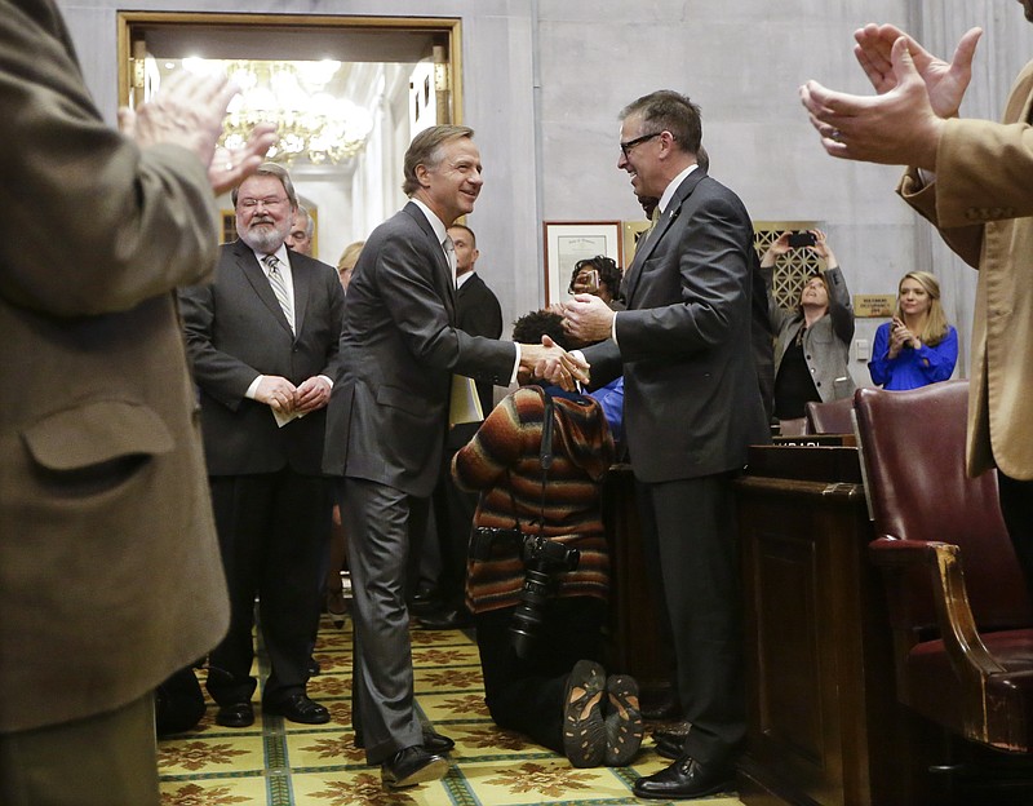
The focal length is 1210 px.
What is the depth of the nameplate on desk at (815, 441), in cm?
356.3
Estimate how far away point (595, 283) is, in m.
5.754
